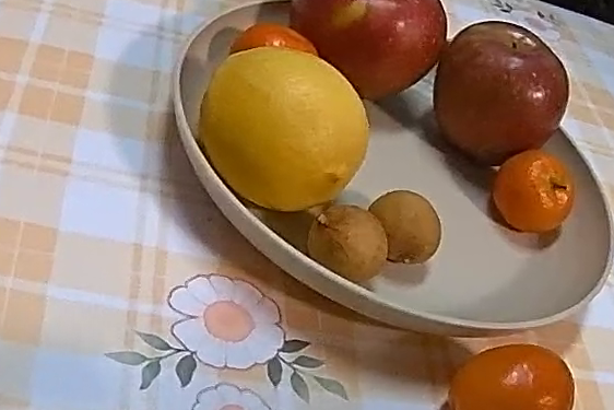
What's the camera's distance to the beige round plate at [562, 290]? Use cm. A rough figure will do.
31cm.
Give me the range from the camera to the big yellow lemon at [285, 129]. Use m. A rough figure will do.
0.27m.
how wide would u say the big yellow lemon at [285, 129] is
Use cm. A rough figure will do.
6cm.
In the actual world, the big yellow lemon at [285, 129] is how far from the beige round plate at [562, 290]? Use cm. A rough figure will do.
13cm.
